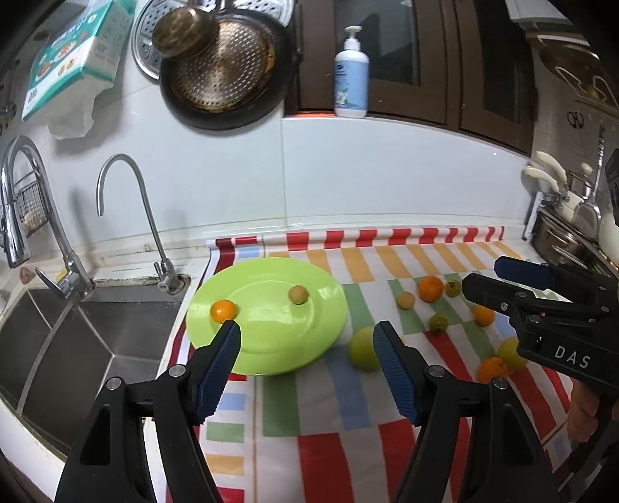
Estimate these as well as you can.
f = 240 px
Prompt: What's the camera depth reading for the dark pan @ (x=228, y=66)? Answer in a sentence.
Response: That's 9.6 inches.

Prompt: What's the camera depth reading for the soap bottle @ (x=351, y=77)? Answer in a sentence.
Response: That's 12.2 inches.

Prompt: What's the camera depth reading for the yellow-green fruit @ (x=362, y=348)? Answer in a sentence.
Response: That's 9.3 inches.

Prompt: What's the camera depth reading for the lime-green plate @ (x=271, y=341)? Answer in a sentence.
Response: That's 11.1 inches.

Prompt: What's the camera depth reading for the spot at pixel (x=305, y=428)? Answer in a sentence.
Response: That's 7.6 inches.

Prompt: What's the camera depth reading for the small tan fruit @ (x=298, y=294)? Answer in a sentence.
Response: That's 12.8 inches.

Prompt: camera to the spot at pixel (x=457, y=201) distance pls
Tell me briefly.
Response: 17.9 inches from the camera.

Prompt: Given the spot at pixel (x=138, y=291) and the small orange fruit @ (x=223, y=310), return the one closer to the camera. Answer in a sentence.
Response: I'd say the small orange fruit @ (x=223, y=310).

